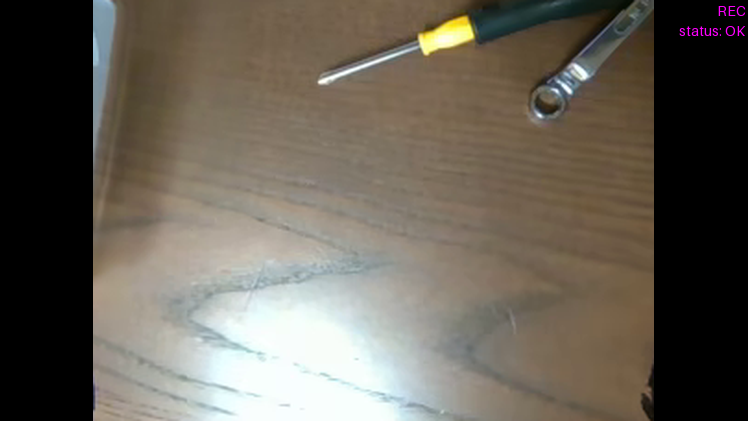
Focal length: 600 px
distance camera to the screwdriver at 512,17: 253 millimetres
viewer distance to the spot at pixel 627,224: 269 millimetres
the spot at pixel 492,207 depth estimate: 276 millimetres
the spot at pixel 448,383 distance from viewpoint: 287 millimetres
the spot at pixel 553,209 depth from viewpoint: 272 millimetres
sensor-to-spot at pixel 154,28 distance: 290 millimetres
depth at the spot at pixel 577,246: 273 millimetres
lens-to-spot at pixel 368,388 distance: 293 millimetres
